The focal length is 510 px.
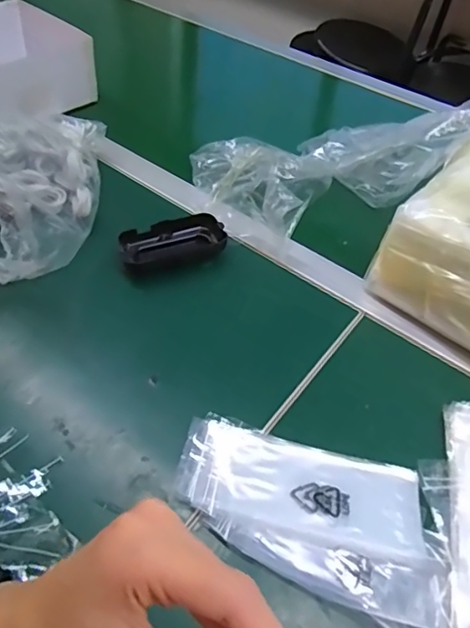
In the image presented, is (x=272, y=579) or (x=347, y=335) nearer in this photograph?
(x=272, y=579)

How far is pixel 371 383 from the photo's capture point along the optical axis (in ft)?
1.516

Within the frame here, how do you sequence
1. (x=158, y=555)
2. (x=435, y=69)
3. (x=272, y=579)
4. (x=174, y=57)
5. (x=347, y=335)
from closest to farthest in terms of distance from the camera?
1. (x=158, y=555)
2. (x=272, y=579)
3. (x=347, y=335)
4. (x=435, y=69)
5. (x=174, y=57)

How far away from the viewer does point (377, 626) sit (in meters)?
0.350

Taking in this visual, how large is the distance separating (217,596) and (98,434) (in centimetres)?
25.3

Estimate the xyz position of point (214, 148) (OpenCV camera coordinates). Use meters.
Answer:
(-0.025, -0.201, 0.605)

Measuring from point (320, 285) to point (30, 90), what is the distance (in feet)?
1.510

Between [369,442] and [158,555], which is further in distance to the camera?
[369,442]

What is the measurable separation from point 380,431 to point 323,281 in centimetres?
17.4

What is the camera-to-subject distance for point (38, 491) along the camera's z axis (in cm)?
38.3

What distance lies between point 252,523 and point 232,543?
20mm

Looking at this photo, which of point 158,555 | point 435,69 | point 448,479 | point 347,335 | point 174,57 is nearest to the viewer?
point 158,555

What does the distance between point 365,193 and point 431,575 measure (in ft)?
1.386

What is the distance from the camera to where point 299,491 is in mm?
395

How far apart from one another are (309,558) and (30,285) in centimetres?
35.9

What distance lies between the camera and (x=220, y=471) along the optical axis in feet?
1.313

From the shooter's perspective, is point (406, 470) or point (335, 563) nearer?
point (335, 563)

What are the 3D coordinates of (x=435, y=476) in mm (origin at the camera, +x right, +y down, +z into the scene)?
(147, 118, 402)

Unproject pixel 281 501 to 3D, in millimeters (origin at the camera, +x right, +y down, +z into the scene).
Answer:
(33, 135, 390)

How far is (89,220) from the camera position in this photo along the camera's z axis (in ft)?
1.799

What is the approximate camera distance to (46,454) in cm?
39.9

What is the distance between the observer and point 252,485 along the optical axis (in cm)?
39.6

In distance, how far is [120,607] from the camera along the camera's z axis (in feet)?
0.634
